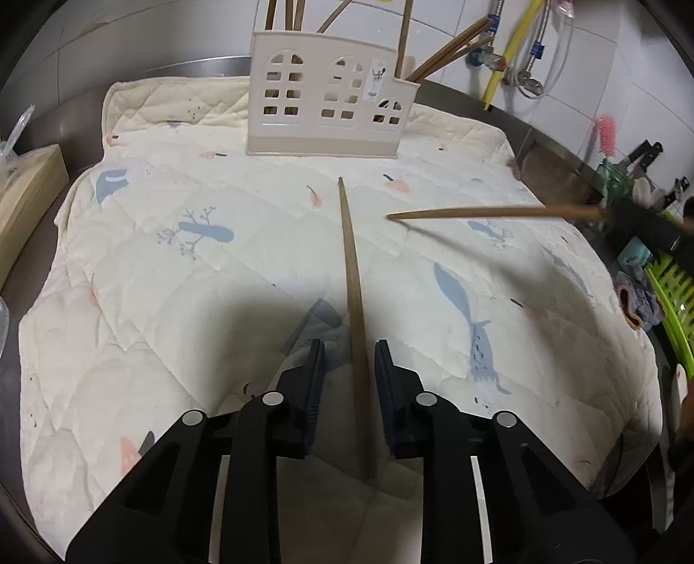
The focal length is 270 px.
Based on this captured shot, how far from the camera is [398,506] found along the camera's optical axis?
83mm

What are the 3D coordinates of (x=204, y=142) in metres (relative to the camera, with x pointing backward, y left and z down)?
(-0.258, 0.177, -0.168)

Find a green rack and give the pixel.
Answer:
(672, 300)

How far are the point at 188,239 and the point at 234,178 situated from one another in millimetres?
88

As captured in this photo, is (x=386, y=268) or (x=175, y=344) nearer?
(x=175, y=344)

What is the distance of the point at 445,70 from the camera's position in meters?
0.354

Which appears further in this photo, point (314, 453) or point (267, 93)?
point (267, 93)

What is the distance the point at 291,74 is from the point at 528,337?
309 millimetres

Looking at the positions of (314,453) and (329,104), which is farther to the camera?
(329,104)

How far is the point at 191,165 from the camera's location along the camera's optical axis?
8.79 inches

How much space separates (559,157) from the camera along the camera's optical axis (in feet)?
1.000

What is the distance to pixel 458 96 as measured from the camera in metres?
0.377

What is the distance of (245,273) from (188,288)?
1.43 inches

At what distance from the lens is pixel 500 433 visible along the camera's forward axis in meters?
0.059

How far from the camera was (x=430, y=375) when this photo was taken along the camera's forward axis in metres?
0.130

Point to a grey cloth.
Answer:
[638, 300]

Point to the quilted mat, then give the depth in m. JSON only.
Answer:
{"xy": [217, 282], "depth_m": 0.142}

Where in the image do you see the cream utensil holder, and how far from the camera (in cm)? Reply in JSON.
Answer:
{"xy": [330, 100], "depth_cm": 23.4}

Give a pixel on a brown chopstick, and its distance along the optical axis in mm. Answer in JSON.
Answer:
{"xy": [354, 286], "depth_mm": 160}

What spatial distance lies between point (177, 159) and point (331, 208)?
18.9 cm

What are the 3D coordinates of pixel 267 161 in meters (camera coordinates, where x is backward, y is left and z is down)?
(-0.251, 0.086, -0.125)

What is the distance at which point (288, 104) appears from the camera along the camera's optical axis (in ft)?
0.745
